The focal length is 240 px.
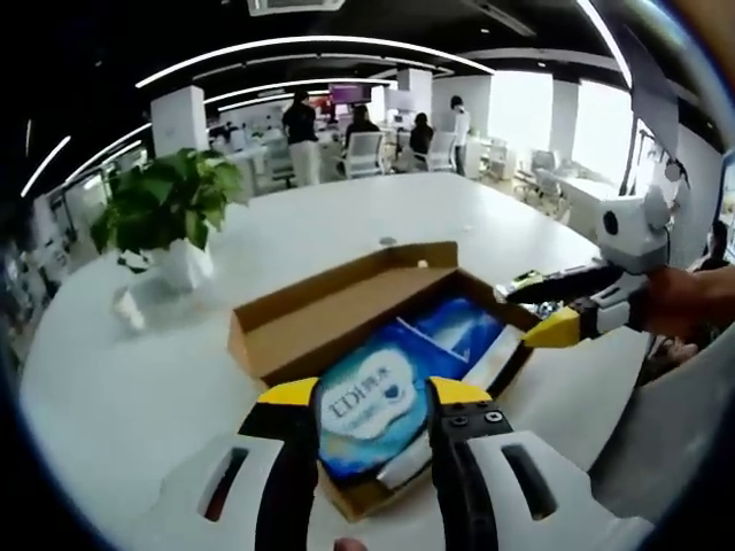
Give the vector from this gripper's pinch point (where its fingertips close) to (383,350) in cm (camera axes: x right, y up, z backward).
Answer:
(1.0, -3.3, -13.4)

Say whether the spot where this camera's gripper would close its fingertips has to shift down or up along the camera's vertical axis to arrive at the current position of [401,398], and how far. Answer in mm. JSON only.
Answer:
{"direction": "down", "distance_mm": 72}

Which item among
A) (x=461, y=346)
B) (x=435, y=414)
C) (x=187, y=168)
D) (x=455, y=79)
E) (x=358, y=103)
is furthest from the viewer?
(x=455, y=79)

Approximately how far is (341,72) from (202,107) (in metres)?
3.764

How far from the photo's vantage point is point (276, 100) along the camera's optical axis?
4755 millimetres

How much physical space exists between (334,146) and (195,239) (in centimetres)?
285.1

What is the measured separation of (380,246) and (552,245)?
1.691 ft

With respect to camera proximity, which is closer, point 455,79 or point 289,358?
point 289,358

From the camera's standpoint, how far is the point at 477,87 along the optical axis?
4.256m

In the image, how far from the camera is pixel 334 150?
8.933 ft

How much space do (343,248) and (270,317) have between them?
25.9cm

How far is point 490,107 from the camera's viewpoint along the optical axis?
4.215 metres

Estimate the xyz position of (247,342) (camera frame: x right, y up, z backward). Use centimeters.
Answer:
(-16.9, -8.9, -28.0)

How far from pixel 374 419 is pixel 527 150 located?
556.4cm

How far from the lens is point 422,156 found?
2.881 meters

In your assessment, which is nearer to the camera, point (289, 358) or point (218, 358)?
point (289, 358)

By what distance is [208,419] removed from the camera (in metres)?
0.219

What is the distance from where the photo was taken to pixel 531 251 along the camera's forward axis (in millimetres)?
544

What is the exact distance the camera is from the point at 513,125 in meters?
3.935

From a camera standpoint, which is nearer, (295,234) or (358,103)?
(295,234)

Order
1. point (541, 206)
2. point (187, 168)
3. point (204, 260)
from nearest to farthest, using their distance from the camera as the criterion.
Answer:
1. point (187, 168)
2. point (204, 260)
3. point (541, 206)

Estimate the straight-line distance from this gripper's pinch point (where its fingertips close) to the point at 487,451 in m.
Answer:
0.082

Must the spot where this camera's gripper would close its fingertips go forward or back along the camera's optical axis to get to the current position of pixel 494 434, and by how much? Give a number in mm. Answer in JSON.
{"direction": "back", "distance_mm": 67}

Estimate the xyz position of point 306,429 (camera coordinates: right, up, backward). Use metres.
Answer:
(-0.024, -0.052, -0.068)

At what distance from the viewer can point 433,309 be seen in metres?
0.312

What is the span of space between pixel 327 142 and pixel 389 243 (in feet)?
8.773

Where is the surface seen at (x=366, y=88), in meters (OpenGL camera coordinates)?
(-0.128, 2.624, -2.706)
